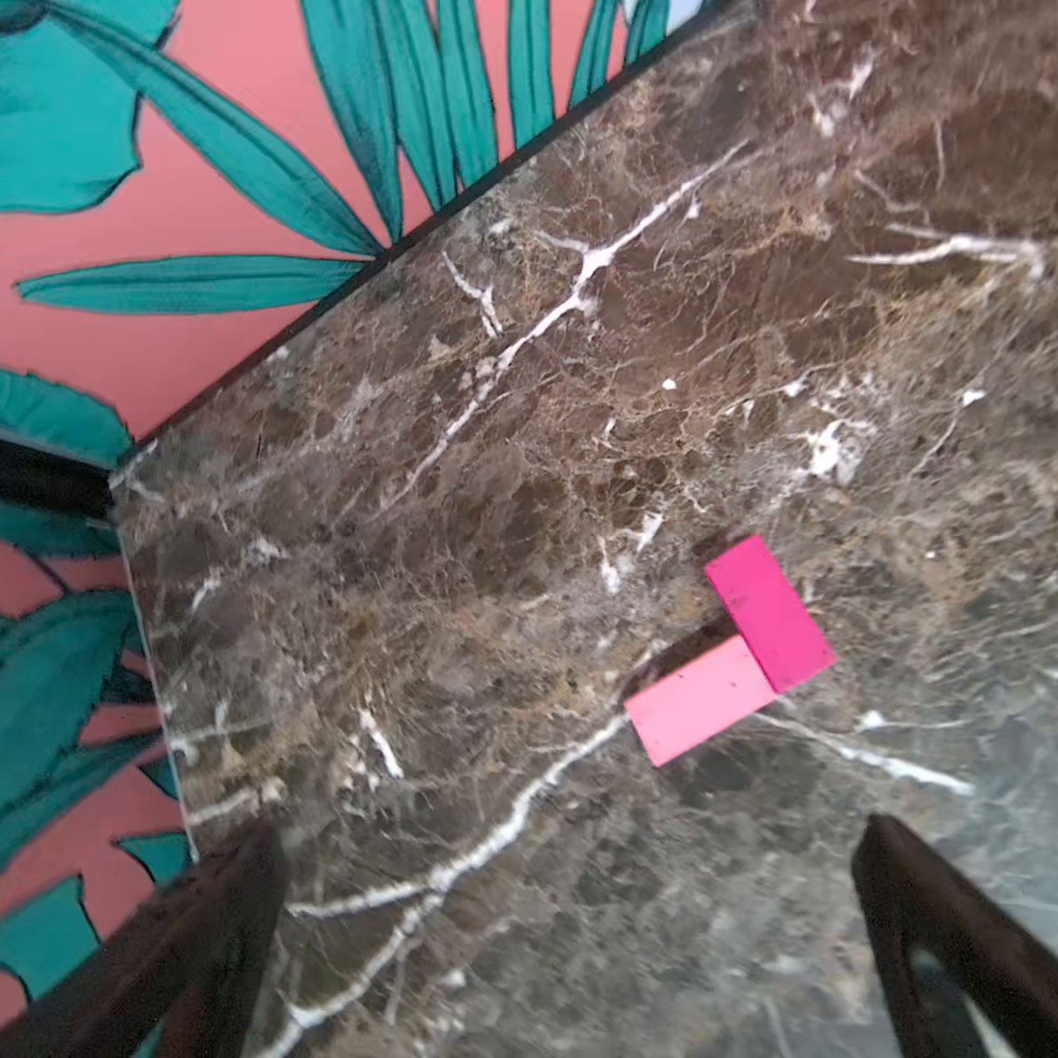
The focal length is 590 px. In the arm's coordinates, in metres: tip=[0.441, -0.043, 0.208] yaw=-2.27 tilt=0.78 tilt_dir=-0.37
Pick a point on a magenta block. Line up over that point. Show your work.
Magenta block: at (728, 651)
Spot straight below the gripper: (691, 742)
Gap right in the picture ≈ 0.018 m
Gap up in the picture ≈ 0.036 m
Picture right, in the arm's axes = (cos(yaw), sin(yaw)) = (cos(-2.27), sin(-2.27)) = (-0.644, -0.765)
Picture up, in the arm's axes = (-sin(yaw), cos(yaw)) = (0.765, -0.644)
Move = gap right × picture right + gap up × picture up = 0.018 × (-0.644, -0.765) + 0.036 × (0.765, -0.644) = (0.016, -0.037) m
Goal = tip + move = (0.441, -0.043) + (0.016, -0.037) = (0.457, -0.080) m
Length of the move = √(0.016² + (-0.037)²) = 0.040 m
Lined up before moving (within 0.02 m)? 0.040 ≥ 0.02, so no
